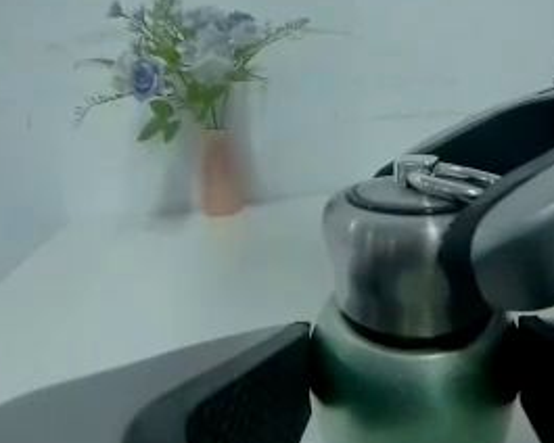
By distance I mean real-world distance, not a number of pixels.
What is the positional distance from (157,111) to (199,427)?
43.8 cm

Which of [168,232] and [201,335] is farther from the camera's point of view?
[168,232]

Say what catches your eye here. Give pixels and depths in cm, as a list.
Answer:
- bottle [406,441]: 9.1 cm

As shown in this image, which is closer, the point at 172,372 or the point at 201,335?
the point at 172,372

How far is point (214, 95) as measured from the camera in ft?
1.298

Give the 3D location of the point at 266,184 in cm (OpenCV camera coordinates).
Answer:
(-1.9, -6.1, 55.3)

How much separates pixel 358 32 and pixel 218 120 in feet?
0.922

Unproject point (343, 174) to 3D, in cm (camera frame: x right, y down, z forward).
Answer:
(11.7, -8.4, 56.0)

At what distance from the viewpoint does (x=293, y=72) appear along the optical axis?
49.7 centimetres

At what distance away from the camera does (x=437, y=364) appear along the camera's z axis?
8.2 centimetres

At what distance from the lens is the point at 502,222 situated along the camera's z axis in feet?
0.151

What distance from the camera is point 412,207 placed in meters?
0.083

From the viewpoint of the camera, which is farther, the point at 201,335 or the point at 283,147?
the point at 283,147

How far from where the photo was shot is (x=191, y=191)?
0.540 m

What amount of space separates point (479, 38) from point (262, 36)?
0.478 meters

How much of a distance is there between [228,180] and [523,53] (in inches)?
27.65

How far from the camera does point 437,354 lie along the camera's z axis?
82mm

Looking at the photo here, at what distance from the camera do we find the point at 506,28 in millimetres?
485
